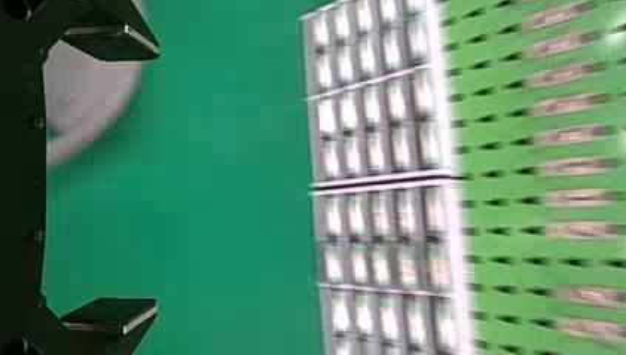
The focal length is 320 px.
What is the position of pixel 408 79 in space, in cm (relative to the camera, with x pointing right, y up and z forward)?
(14.7, 15.2, 49.6)

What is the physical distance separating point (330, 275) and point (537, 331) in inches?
13.73

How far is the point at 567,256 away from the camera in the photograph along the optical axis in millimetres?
497

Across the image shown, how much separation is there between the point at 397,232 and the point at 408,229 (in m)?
0.02

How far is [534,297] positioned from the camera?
0.52 m

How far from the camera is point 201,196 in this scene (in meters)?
0.42

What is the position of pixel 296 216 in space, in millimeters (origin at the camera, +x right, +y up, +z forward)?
(-27, -65, 540)

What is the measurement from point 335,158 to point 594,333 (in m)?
0.48

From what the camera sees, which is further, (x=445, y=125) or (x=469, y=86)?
(x=469, y=86)

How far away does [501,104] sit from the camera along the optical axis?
21.91 inches

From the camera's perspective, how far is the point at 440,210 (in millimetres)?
455

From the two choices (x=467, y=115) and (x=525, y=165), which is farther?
(x=467, y=115)

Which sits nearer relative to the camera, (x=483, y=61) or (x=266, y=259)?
(x=266, y=259)

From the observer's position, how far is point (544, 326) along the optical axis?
20.10 inches

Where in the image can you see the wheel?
[91, 95]

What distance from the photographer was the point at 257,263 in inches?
18.32

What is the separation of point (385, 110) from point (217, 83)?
259 mm

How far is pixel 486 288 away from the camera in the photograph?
557 mm
